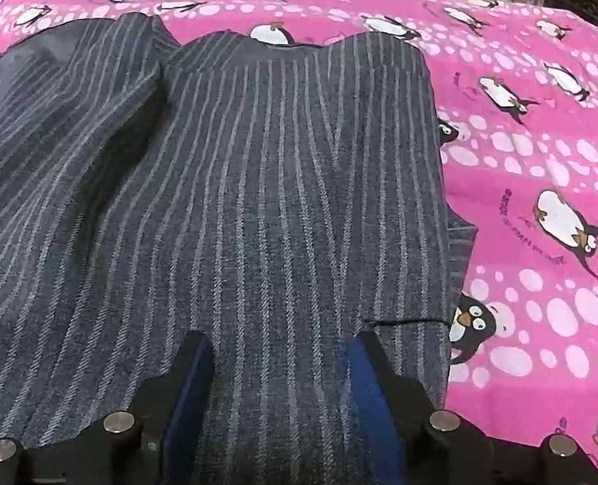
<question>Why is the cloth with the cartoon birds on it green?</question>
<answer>It isn't green; it's pink.</answer>
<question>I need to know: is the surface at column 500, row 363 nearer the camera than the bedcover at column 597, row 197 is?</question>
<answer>Yes.</answer>
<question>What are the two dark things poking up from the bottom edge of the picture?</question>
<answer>They are the fingers of the gripper.</answer>
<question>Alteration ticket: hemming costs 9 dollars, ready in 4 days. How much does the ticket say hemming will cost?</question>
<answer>9 dollars</answer>
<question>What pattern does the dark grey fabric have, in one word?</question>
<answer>Stripes</answer>
